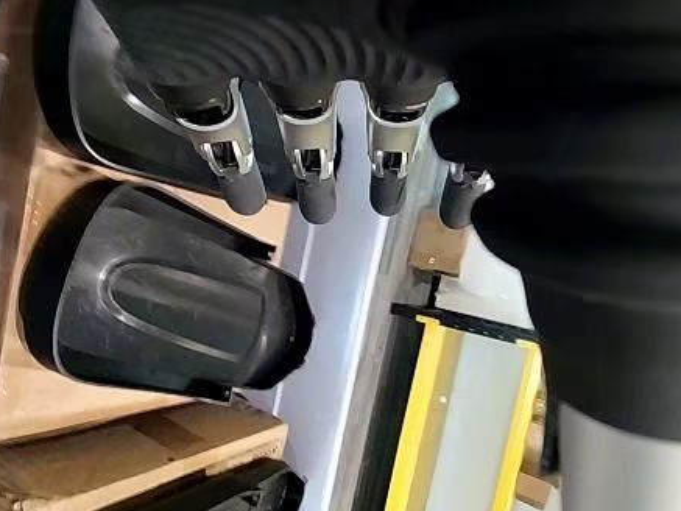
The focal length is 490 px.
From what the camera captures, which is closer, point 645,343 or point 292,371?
point 645,343

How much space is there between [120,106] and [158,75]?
23.1cm

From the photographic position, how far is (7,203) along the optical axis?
282 millimetres

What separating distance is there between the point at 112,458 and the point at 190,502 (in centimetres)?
6.9

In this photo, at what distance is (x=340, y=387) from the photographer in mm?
498

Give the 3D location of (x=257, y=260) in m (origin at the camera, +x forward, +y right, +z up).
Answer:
(0.425, -0.072, -0.006)

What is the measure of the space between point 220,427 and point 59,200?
8.88 inches

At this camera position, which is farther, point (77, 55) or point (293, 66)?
point (77, 55)

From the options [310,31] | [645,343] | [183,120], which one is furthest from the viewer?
[183,120]

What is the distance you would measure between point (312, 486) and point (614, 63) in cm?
51.3

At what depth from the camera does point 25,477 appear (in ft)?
0.907

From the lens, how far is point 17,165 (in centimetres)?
28.2

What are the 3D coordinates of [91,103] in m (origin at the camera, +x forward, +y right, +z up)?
(0.293, -0.142, 0.085)

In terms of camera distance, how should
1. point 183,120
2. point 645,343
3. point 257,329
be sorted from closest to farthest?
point 645,343, point 183,120, point 257,329

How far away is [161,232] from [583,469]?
1.054 ft

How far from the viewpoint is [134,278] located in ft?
1.076

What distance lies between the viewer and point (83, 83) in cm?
28.7

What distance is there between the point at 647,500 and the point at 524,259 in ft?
0.109

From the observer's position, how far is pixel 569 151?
0.052 meters

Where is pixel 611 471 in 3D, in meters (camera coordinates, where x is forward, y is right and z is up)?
(0.059, 0.034, -0.027)

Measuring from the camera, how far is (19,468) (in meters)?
0.282

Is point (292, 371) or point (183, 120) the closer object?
point (183, 120)

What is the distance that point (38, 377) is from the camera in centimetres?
29.3
